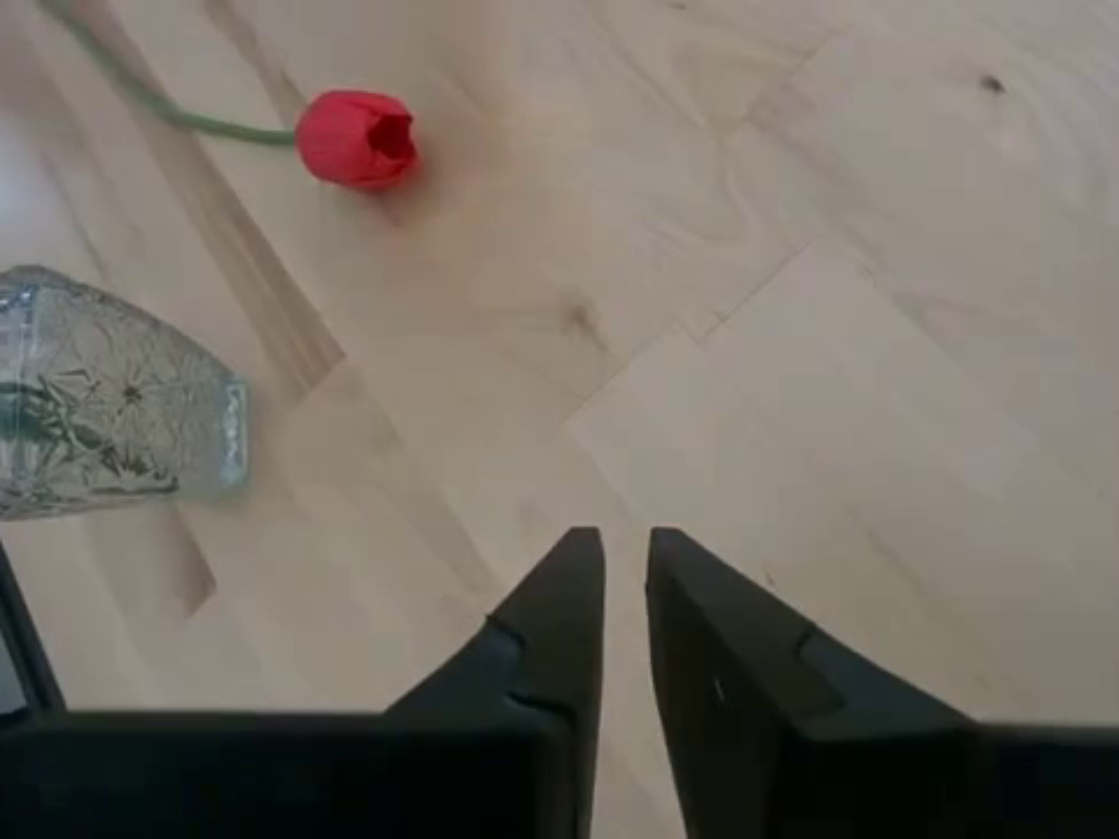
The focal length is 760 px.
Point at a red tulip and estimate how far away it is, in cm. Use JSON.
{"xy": [355, 143], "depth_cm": 24.8}
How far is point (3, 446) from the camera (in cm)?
20.3
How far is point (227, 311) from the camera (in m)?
0.30
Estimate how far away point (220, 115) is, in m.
0.32
